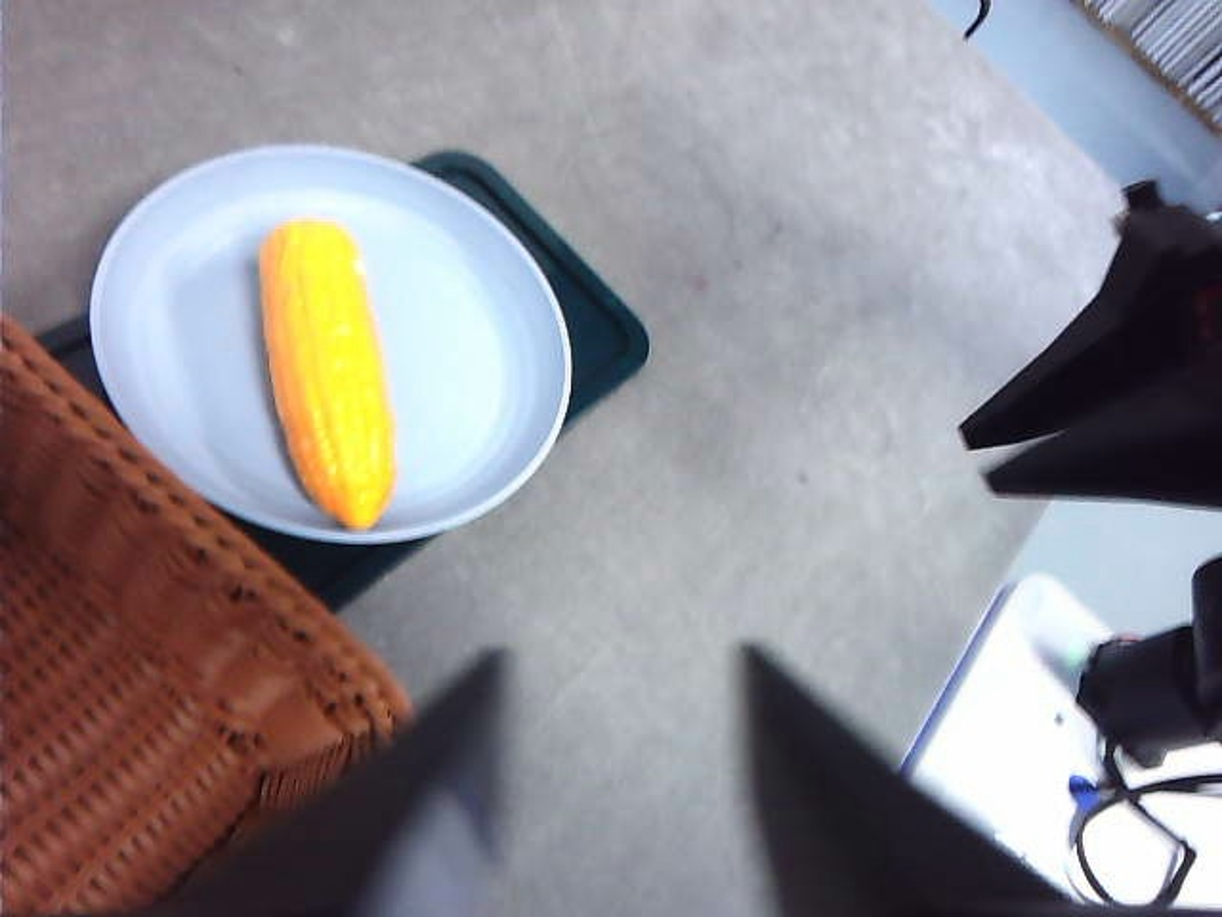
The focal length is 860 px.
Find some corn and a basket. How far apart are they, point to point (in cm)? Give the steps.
Corn: pixel (329, 373), depth ≈ 36.6 cm
Basket: pixel (115, 633), depth ≈ 31.4 cm
Offset in the image plane ≈ 11.5 cm
Depth offset = 36.6 − 31.4 = 5.2 cm
Straight-line distance = √(offset in the image plane² + depth offset²) = √(11.5² + 5.2²) = 12.6 cm
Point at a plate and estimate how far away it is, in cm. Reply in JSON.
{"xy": [480, 287], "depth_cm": 45.8}
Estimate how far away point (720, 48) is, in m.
0.65
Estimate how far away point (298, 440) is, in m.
0.36
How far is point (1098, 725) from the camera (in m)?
0.49
